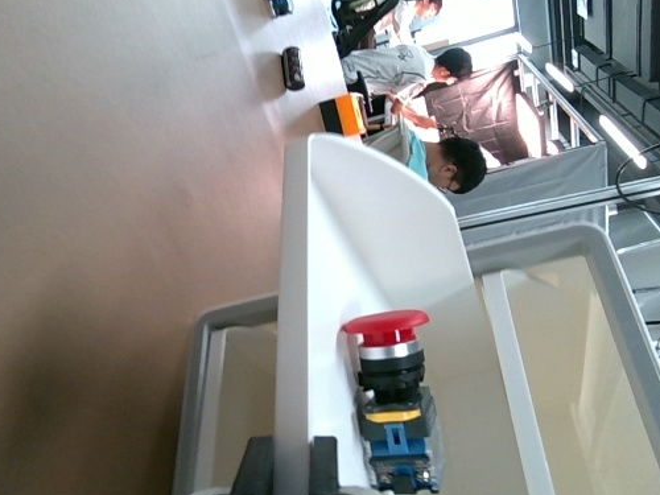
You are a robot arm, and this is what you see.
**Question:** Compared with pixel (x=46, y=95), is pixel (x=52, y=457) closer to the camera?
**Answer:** Yes.

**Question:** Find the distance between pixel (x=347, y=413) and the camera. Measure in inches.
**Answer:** 8.5 inches.

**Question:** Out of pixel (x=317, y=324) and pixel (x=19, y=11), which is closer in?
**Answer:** Pixel (x=317, y=324).

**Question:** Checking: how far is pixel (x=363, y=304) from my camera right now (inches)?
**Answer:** 11.0 inches.

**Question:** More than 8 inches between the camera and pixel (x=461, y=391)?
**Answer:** Yes.

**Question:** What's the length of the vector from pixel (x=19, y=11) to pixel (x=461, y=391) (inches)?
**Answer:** 13.3 inches.

